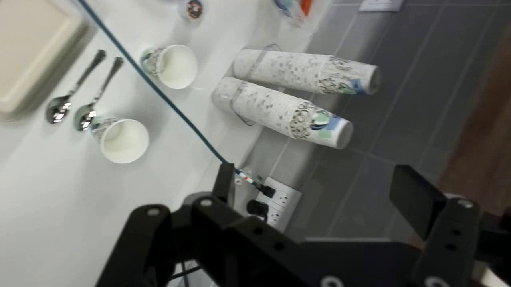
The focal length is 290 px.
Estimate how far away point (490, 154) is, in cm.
25.4
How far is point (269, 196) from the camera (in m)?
0.733
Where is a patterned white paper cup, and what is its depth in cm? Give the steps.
Pixel: (119, 134)
Edge pixels: (116, 162), (122, 118)
Size in pixels = √((122 - 116)² + (162 - 118)²) = 44 px
Real size ≈ 8.5 cm
Distance from the camera = focal length · real size / size in pixels = 290 · 8.5 / 44 = 56.0 cm
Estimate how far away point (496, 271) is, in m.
0.113
